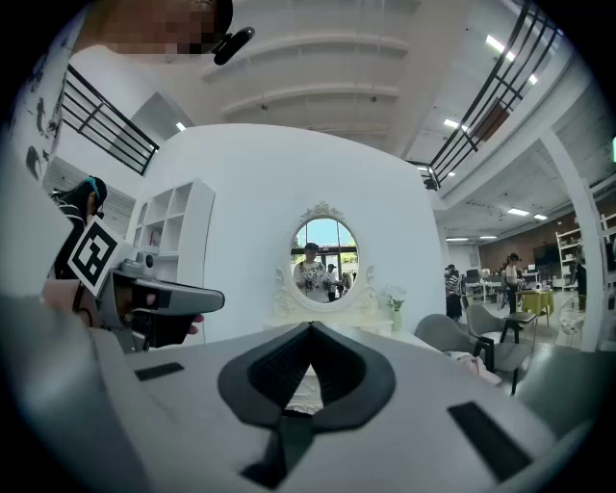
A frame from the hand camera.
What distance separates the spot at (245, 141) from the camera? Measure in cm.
Approximately 124.2 centimetres.
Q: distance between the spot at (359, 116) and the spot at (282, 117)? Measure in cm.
Estimated: 217.5 centimetres.
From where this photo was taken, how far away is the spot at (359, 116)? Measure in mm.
Estimated at 3219 millimetres.
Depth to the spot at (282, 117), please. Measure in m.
Close to 3.005 metres.
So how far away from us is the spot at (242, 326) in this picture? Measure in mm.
That's 891 millimetres.
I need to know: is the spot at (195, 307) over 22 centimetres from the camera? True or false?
false
